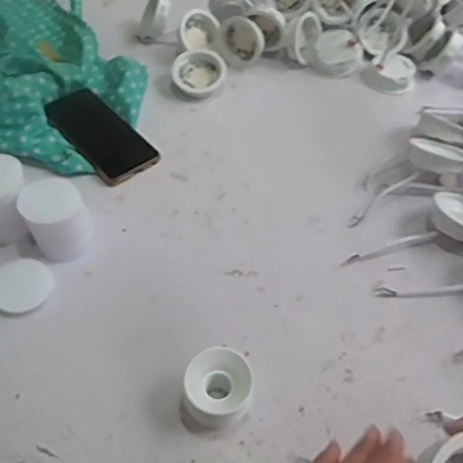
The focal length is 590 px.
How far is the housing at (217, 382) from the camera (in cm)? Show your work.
Edges: (217, 346), (217, 428)
Real size ≈ 7.0 cm
Size in the image = 428 − 346 = 82 px
Distance from the camera = focal length × real size / size in the image = 590 × 7.0 / 82 = 50.4 cm
